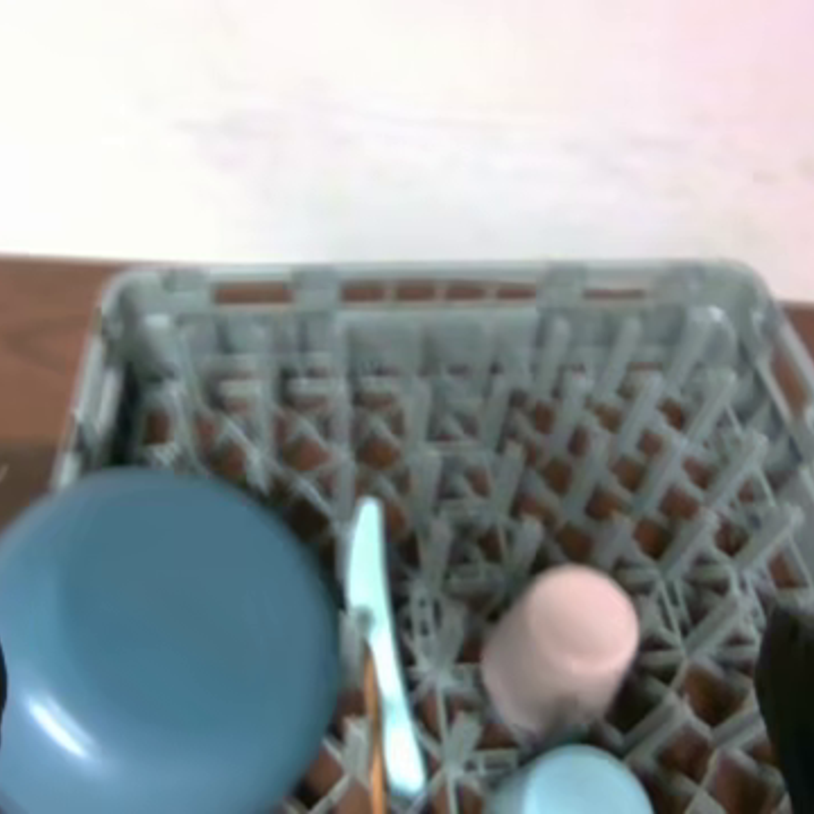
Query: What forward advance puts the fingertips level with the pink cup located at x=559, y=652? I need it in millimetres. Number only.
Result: 204
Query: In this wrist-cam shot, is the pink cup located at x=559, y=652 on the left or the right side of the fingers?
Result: right
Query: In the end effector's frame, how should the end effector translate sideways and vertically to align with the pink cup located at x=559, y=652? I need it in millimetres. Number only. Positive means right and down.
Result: [84, 188]
